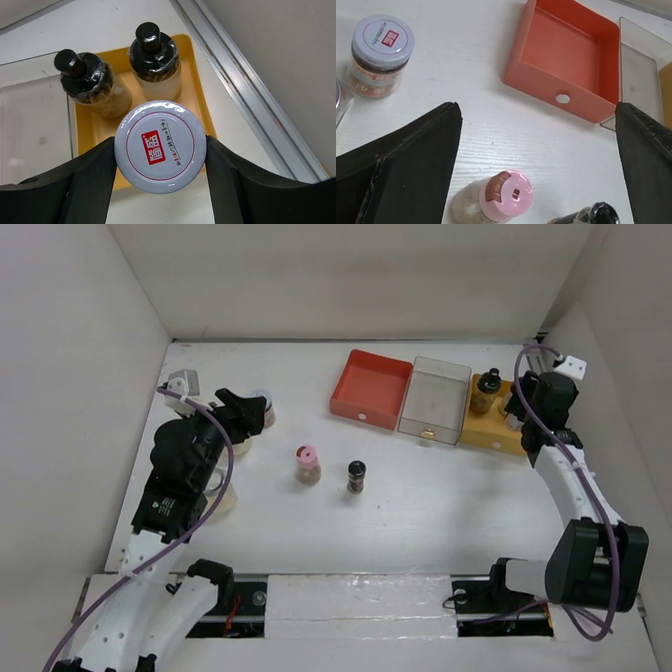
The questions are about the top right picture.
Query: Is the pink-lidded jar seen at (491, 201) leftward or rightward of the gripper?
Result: Left!
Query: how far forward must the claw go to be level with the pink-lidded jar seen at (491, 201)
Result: Approximately 3.1 cm.
